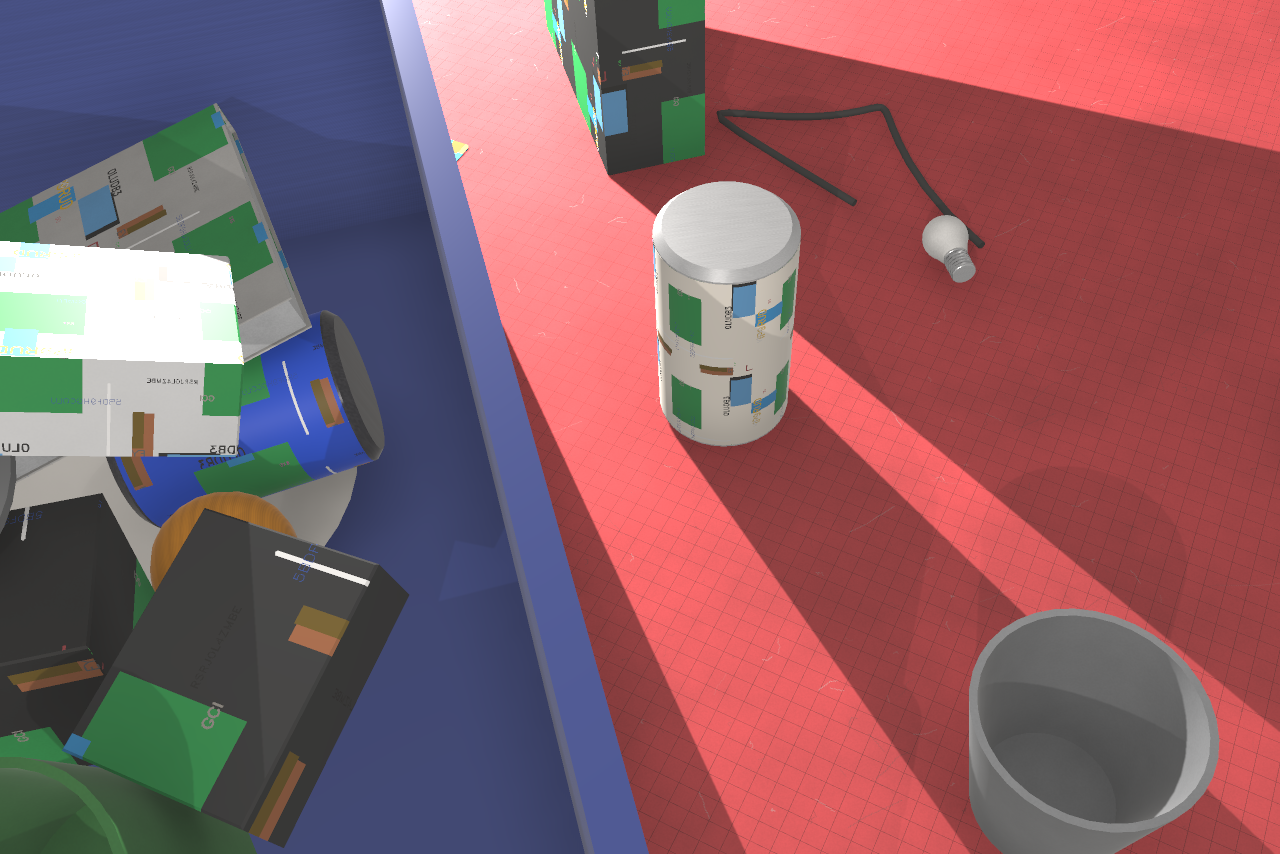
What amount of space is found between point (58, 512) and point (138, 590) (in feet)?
0.153

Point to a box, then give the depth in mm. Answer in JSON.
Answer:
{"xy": [241, 674], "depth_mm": 376}

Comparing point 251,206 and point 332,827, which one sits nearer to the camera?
point 332,827

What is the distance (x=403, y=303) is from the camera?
0.687 m

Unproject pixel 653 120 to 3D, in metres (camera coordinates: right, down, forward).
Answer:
(0.008, -0.183, 0.730)

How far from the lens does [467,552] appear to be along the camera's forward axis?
1.904ft

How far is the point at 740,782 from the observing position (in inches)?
19.96

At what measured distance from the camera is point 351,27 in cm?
63.3

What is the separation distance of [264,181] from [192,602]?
362mm

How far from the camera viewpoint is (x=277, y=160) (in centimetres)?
68.2

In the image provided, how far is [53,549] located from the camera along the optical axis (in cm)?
43.1

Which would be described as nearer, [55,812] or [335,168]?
[55,812]

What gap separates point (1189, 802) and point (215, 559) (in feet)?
1.102

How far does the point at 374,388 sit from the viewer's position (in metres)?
0.648

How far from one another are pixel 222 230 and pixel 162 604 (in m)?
0.225

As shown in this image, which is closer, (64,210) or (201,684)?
(201,684)

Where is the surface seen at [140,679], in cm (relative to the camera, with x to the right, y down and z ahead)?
(-15.6, 7.9, 38.3)

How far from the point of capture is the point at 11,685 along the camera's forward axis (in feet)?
1.335
